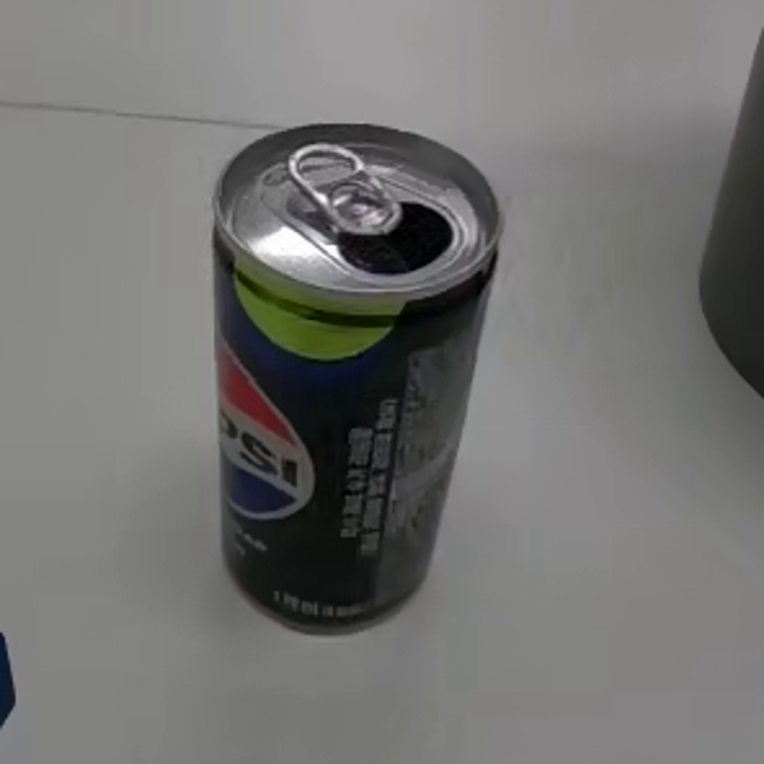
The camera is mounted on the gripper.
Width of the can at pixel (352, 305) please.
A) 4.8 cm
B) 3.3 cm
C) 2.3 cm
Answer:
A
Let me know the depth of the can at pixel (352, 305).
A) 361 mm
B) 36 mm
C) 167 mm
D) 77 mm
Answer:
C
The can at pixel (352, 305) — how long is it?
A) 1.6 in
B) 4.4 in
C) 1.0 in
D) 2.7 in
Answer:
B
